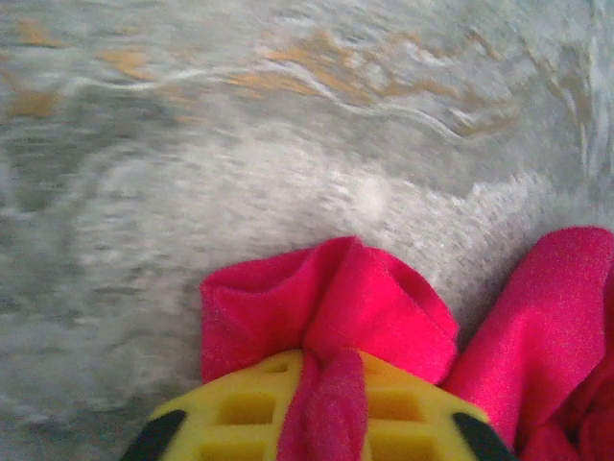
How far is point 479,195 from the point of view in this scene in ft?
0.375

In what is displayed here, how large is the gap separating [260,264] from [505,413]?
81 mm

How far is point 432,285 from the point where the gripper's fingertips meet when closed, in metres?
0.043

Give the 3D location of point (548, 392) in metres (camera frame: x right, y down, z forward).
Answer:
(0.069, 0.047, 0.109)

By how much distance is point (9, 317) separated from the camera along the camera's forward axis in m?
0.063

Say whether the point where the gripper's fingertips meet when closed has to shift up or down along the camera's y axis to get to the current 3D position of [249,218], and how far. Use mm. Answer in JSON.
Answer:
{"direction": "up", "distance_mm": 38}

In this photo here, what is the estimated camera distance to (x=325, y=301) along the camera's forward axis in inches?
3.13

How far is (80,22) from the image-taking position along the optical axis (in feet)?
0.197

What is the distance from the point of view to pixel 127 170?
0.067 m

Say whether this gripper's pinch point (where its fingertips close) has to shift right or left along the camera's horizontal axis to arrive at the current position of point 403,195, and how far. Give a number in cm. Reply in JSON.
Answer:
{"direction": "right", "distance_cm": 2.3}

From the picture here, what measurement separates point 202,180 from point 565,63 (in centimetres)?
12.5

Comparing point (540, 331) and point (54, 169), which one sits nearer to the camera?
point (54, 169)

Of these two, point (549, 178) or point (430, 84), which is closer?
point (430, 84)

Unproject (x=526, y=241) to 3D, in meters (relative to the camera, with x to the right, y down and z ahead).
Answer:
(0.075, 0.004, 0.131)

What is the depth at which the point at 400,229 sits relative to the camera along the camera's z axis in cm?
10.1

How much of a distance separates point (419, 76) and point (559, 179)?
0.076 m

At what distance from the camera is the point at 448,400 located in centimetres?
6.6

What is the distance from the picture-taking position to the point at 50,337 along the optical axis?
0.066m

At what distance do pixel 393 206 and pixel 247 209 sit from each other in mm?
40

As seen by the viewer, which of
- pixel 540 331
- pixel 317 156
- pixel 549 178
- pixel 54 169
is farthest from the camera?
pixel 549 178

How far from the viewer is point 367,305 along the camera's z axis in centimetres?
8.0

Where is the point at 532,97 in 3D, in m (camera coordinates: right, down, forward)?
(0.070, -0.042, 0.118)

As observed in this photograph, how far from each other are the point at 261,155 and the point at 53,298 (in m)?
0.046

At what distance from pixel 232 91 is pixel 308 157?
2.1cm

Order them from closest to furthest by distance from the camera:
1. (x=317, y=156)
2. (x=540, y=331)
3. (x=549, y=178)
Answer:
1. (x=317, y=156)
2. (x=540, y=331)
3. (x=549, y=178)

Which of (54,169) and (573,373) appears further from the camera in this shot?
(573,373)

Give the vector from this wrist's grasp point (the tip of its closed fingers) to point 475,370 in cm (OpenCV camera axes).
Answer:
(4.3, 0.3, 0.9)
